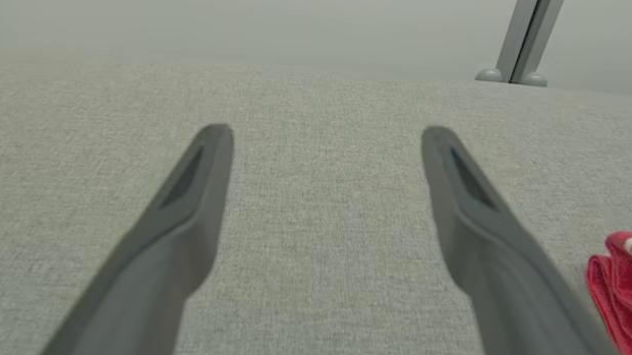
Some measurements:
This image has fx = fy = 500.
The distance from the camera to the point at (434, 16) comes out to 0.691 meters.
The estimated depth of the point at (322, 171) from the camera is 0.308 meters.
The distance from the camera to the point at (198, 34) is 0.733 meters.
In camera coordinates, the point at (9, 231) has a depth of 0.259 meters.
Looking at the point at (225, 322) and the point at (170, 79), what sits nearer the lens is the point at (225, 322).
